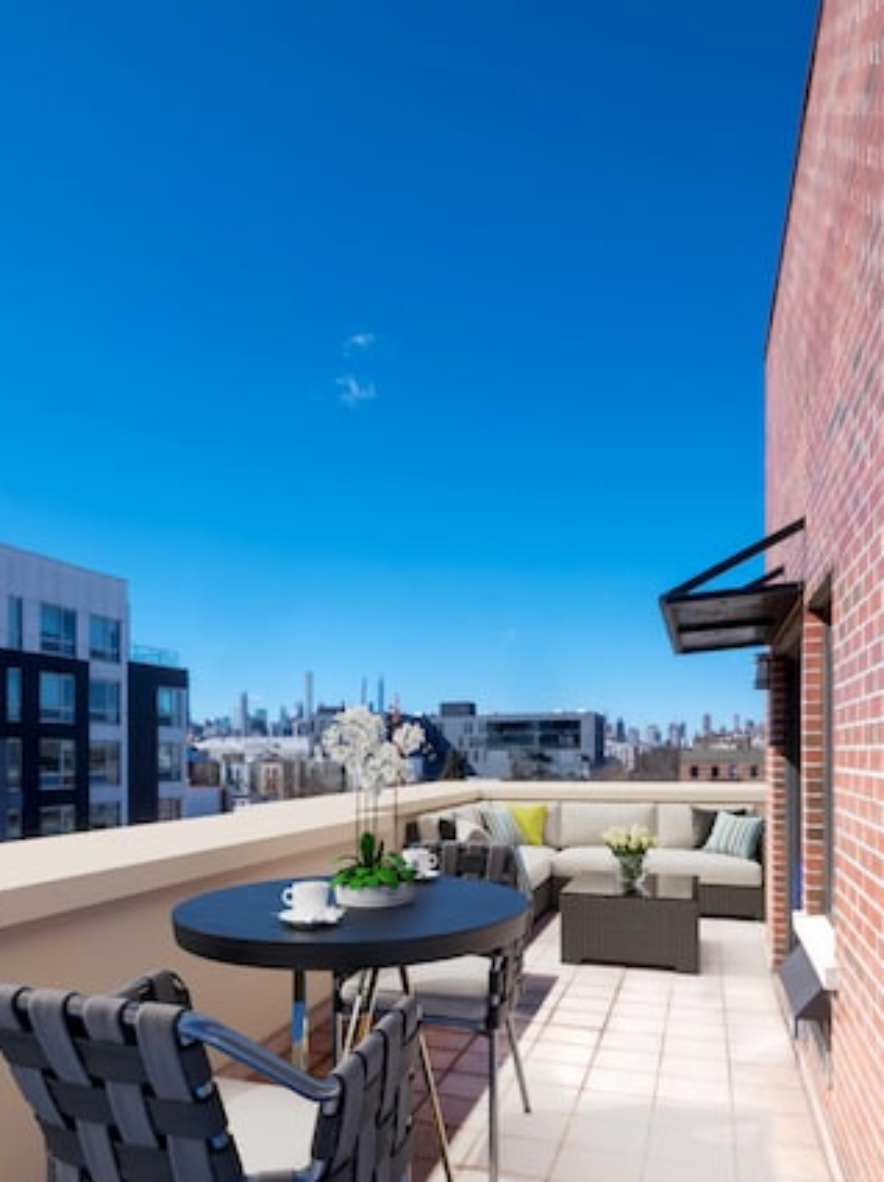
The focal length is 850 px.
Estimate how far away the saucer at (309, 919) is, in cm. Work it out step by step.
Edges: (277, 918), (343, 915)
Physical size ≈ 18.9 cm
Size in pixels = √((343 − 277)² + (918 − 915)²) = 66 px
Distance from the camera = focal length × physical size / size in pixels = 850 × 18.9 / 66 = 243.4 cm
